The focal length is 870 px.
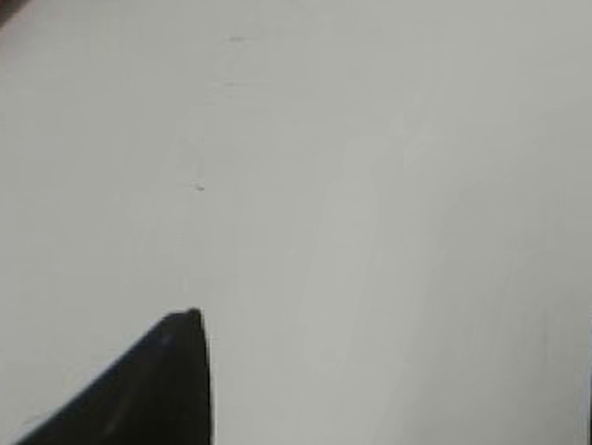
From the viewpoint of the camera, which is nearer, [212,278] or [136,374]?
[136,374]

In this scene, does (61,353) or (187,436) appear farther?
(61,353)

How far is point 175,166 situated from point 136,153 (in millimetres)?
22

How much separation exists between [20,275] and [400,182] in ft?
0.580

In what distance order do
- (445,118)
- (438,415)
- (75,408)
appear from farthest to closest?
1. (445,118)
2. (438,415)
3. (75,408)

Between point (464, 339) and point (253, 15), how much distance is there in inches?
8.83

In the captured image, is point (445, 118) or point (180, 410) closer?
point (180, 410)

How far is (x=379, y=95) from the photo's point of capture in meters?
0.442

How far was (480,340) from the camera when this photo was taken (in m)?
0.362

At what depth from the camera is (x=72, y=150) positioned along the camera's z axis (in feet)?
1.474

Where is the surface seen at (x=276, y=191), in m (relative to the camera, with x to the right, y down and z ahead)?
(-0.009, -0.015, 0.419)

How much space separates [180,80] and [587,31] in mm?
217

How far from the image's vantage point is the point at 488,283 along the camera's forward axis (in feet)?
1.233

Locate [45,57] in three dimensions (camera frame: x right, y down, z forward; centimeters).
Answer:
(-13.2, -8.8, 48.6)

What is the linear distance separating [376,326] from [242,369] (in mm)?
58

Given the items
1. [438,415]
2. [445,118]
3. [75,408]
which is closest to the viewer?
[75,408]

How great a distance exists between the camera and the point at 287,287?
390mm

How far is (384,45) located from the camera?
18.14 inches

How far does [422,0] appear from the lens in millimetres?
475

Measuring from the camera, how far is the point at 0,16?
0.508m

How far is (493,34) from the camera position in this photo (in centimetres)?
45.4

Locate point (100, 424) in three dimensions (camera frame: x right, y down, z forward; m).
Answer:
(-0.019, 0.020, 0.092)

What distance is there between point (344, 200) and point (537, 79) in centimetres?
12.1
